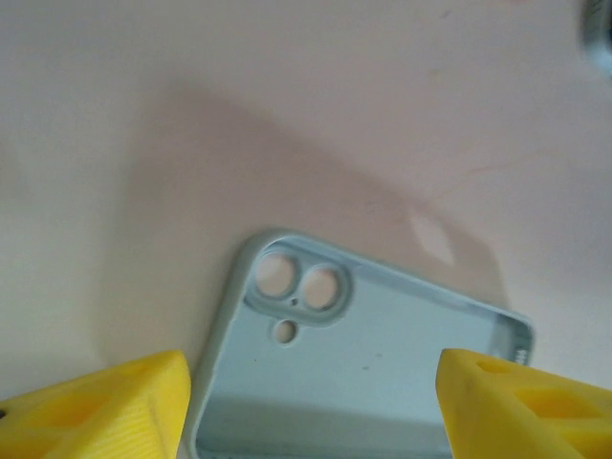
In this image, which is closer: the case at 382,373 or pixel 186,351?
pixel 186,351
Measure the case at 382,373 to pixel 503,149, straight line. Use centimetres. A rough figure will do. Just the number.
11
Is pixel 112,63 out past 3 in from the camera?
yes
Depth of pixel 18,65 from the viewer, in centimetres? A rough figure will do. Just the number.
9
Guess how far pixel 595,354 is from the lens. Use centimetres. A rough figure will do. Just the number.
22
